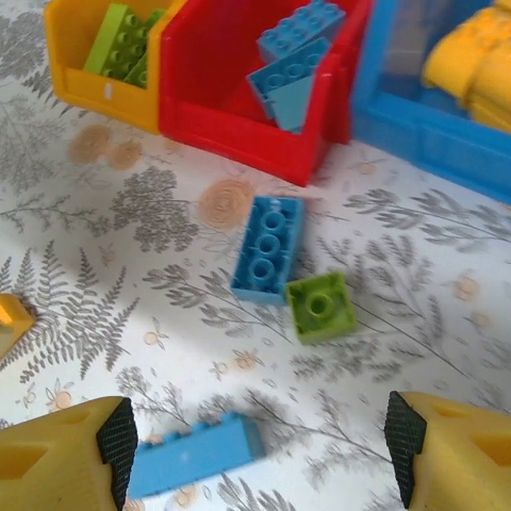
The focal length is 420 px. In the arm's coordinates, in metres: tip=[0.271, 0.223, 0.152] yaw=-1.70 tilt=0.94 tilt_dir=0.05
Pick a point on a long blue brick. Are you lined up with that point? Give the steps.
Long blue brick: at (194, 457)
Going straight down, the gripper lands at: (324, 445)
Gap right in the picture ≈ -0.059 m
Gap up in the picture ≈ -0.005 m
Picture right, in the arm's axes = (cos(yaw), sin(yaw)) = (cos(-1.70), sin(-1.70)) = (-0.129, -0.992)
Picture up, in the arm's axes = (-sin(yaw), cos(yaw)) = (0.992, -0.129)
Move = gap right × picture right + gap up × picture up = -0.059 × (-0.129, -0.992) + (-0.005) × (0.992, -0.129) = (0.003, 0.059) m
New position = tip + move = (0.271, 0.223) + (0.003, 0.059) = (0.274, 0.282) m
Length of the move = √(0.003² + 0.059²) = 0.059 m
Lined up (within 0.02 m)? 0.059 ≥ 0.02, so no
